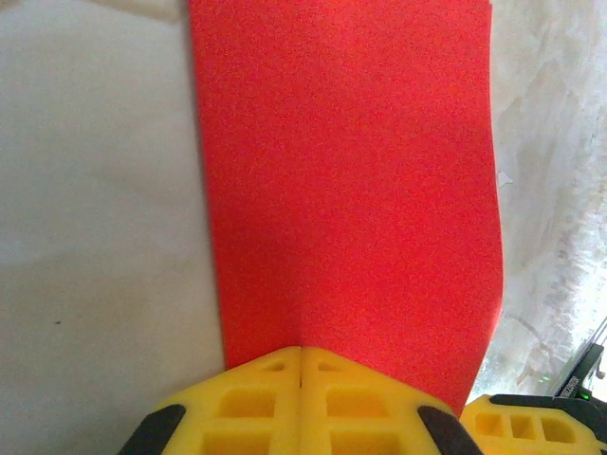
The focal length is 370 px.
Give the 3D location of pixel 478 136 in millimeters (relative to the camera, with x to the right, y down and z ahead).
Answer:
(60, -31, 122)

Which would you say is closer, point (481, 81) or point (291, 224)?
point (291, 224)

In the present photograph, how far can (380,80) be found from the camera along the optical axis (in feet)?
0.289

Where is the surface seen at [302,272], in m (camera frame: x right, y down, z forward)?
(0.001, 0.010, 0.086)

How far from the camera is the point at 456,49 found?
4.09 inches

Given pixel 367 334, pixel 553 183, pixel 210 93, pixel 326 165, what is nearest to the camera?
pixel 210 93

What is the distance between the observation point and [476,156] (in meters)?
0.125

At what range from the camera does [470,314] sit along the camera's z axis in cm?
14.7

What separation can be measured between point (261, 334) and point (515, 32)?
13.0 cm

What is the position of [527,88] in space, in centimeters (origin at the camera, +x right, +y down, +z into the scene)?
(8.9, -5.5, 14.3)

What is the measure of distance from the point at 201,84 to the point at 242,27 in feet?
0.041

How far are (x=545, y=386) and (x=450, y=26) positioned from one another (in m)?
0.311

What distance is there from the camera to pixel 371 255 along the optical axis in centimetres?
10.1

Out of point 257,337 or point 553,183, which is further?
point 553,183

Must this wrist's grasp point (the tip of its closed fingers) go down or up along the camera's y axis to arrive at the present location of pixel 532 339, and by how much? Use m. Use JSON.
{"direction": "down", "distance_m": 0.035}

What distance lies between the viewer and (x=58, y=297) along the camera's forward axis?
0.056 meters

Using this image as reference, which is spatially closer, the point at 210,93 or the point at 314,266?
the point at 210,93

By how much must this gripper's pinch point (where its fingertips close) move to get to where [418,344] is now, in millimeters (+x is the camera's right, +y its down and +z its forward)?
(41, 5, 33)

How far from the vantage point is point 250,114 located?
2.68 inches

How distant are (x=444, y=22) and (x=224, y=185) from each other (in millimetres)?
76

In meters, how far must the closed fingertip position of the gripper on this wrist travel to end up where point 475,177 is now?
0.087

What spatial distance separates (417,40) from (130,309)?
0.295 feet

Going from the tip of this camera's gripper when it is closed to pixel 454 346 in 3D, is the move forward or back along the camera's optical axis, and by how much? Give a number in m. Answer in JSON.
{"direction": "forward", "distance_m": 0.049}

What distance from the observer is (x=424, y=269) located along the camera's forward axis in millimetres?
119

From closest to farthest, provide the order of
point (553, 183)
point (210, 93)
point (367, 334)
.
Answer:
point (210, 93) → point (367, 334) → point (553, 183)

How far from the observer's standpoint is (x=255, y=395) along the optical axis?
2.82 inches
